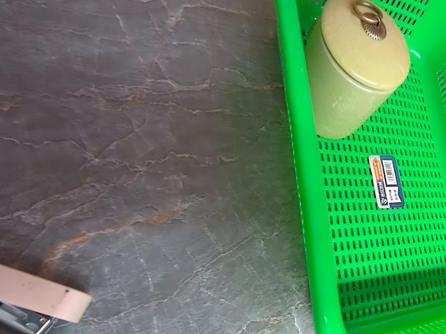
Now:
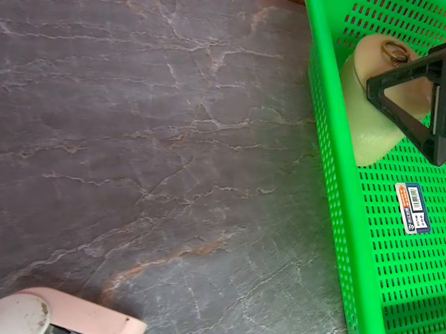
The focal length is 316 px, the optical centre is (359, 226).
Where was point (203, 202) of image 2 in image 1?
[157, 169]
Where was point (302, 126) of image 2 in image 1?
[269, 91]
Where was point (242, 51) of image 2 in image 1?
[203, 5]
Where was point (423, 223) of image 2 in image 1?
[397, 198]
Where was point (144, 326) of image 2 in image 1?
[88, 298]
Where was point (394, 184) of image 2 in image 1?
[367, 157]
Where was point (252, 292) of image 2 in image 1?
[211, 264]
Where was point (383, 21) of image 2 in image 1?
out of view
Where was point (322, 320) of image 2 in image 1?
[286, 294]
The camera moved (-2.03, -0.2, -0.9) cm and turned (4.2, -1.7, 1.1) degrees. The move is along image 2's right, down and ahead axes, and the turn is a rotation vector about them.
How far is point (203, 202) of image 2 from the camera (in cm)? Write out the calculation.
In image 1: (157, 169)
Lens distortion: small
With the camera's turn undone = (157, 169) rotated by (-4.2, 1.7, -1.1) degrees = (171, 197)
Shift in x = 171 − 203 = -32 px
Pixels from centre = 171 − 359 = -188 px
Depth = (focal length × move right − pixels from centre × move ahead) ÷ shift = (316 × (-2.03) − (-188) × (-0.9)) ÷ (-32) = (-641.48 − 169.2) ÷ (-32) = -810.68 ÷ (-32) = 25.3 cm
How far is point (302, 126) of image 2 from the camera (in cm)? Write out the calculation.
In image 1: (269, 91)
Lens distortion: small, but non-square pixels can throw off triangulation
Depth by eye ≈ 31.8 cm
